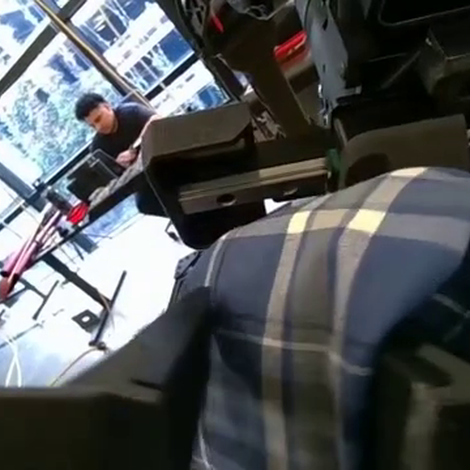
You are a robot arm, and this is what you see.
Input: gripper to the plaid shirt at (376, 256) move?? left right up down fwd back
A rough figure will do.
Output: That's 1 inch to the right, 1 inch up and 1 inch back.
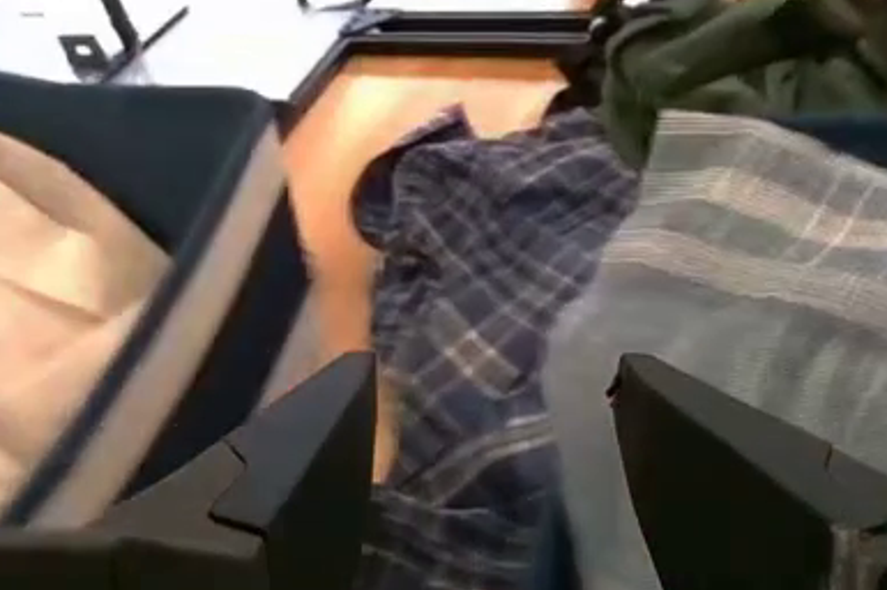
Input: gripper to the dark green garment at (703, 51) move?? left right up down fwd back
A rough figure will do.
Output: That's 6 inches to the right, 1 inch up and 13 inches forward.
